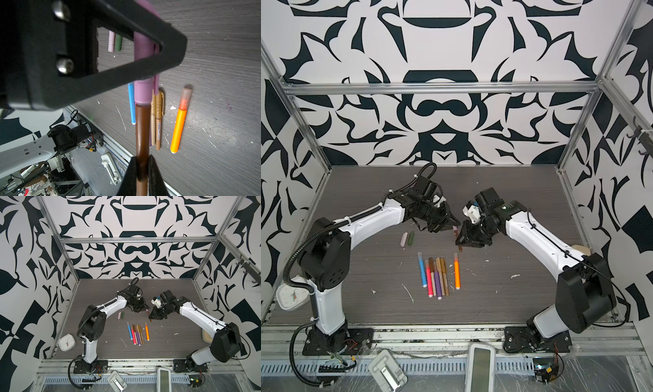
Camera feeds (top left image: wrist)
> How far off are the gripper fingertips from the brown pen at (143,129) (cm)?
4.0 centimeters
